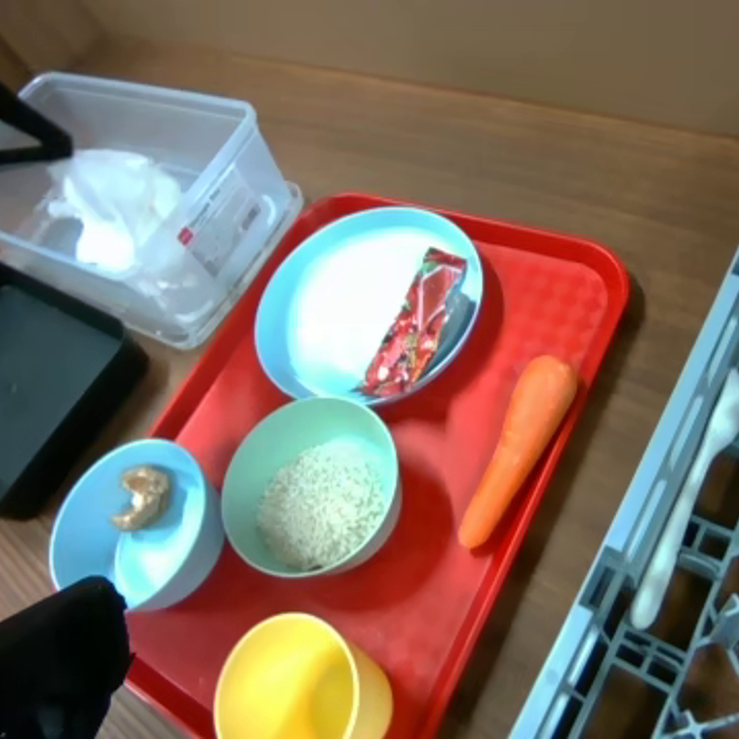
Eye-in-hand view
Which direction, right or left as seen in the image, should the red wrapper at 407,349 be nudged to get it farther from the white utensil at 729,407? Left
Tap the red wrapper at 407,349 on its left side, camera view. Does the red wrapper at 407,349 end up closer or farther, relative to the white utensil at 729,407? Closer
